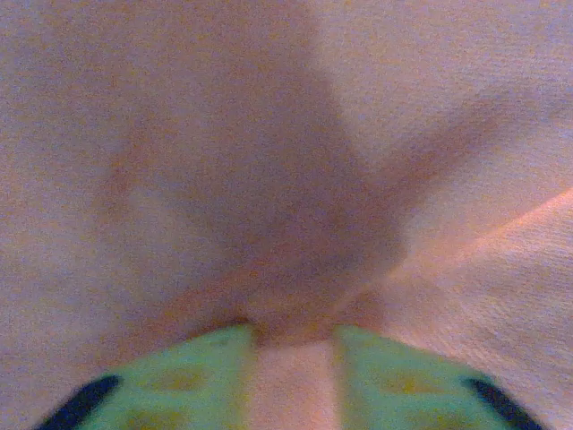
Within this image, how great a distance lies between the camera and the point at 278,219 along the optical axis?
91 millimetres

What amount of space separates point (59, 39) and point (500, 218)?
120 millimetres

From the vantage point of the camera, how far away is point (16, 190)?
85mm

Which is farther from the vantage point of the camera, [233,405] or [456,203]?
[456,203]

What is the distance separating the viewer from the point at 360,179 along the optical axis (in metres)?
0.091

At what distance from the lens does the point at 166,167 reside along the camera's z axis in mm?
87

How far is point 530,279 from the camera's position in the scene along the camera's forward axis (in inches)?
3.90

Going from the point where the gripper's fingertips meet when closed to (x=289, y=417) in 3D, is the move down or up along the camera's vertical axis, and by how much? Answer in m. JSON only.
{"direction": "down", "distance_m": 0.025}

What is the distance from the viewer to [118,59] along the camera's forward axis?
0.081 m

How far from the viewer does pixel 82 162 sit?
0.278ft

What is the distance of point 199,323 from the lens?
0.311ft

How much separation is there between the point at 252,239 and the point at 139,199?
3.0 cm

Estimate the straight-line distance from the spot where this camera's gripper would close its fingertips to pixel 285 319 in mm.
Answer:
6

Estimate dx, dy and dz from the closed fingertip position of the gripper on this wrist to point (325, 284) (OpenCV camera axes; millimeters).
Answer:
(9, -15, 3)

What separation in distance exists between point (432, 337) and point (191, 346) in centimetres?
6.8

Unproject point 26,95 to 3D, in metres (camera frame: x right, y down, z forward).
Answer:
(-0.061, -0.028, 0.081)

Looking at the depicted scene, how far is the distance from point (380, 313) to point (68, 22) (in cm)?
10.7

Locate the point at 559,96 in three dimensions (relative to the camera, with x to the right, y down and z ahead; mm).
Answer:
(72, -31, 91)

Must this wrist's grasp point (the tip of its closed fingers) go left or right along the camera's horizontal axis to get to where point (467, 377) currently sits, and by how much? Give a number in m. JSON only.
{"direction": "right", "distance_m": 0.032}

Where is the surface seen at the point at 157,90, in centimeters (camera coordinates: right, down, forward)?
(-3.1, -3.0, 8.3)

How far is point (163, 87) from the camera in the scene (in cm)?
8.3

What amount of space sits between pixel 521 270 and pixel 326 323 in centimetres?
5.8

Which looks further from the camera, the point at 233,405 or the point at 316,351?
the point at 316,351

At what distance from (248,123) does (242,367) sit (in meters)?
0.057
